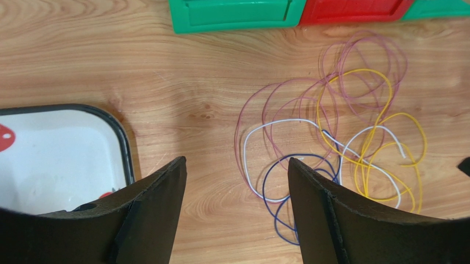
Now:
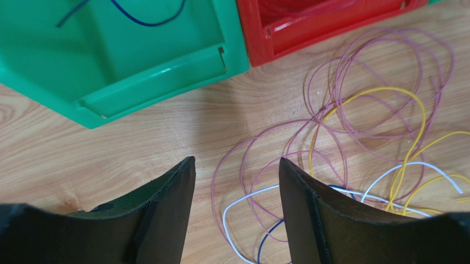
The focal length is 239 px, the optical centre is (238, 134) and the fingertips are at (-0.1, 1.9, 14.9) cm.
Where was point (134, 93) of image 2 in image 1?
[222, 12]
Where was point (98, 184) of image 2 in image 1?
[146, 92]
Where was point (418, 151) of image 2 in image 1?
[383, 121]
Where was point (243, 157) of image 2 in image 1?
[268, 97]
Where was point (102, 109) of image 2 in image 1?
[192, 18]
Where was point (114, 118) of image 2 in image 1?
[195, 30]
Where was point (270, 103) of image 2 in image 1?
[295, 61]
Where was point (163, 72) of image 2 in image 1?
[248, 3]
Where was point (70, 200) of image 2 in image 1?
[115, 100]
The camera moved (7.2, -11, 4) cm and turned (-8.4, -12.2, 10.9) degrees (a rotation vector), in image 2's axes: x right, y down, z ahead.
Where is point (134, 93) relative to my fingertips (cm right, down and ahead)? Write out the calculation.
In image 1: (222, 12)
Lens distortion: small
With the camera's turn undone = (222, 12) rotated by (8.4, 12.2, -10.9) degrees = (245, -35)
Disparity in y = -35 - 93 = -128 px
Pixels from centre = -35 - 134 = -169 px
Depth = (focal length * move down - pixels from centre * move ahead) / disparity = (239 * (-11) - (-169) * 4) / (-128) = (-2629 - (-676)) / (-128) = -1953 / (-128) = 15.3 cm
Right of the camera = (x - centre x) * depth / focal length = (134 - 238) * 15.3 / 239 = -6.7 cm
Down from the camera = (y - centre y) * depth / focal length = (93 - 134) * 15.3 / 239 = -2.6 cm
From the fingertips = (right, down, depth) - fingertips = (-6.7, -2.6, 15.3) - (-0.1, 1.9, 14.9) = (-6.6, -4.5, 0.4) cm
Would closing now pinch that exact spot? no
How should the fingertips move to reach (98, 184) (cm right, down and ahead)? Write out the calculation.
In image 1: (146, 92)
Lens distortion: small
With the camera's turn undone = (146, 92) rotated by (8.4, 12.2, -10.9) degrees = (189, 72)
Disparity in y = 72 - 184 = -112 px
Pixels from centre = 72 - 134 = -62 px
Depth = (focal length * move down - pixels from centre * move ahead) / disparity = (239 * (-11) - (-62) * 4) / (-112) = (-2629 - (-248)) / (-112) = -2381 / (-112) = 21.3 cm
Right of the camera ~ -12.6 cm
Down from the camera ~ 4.6 cm
From the fingertips = (right, down, depth) - fingertips = (-12.6, 4.6, 21.3) - (-0.1, 1.9, 14.9) = (-12.5, 2.7, 6.4) cm
Would closing now pinch that exact spot? no
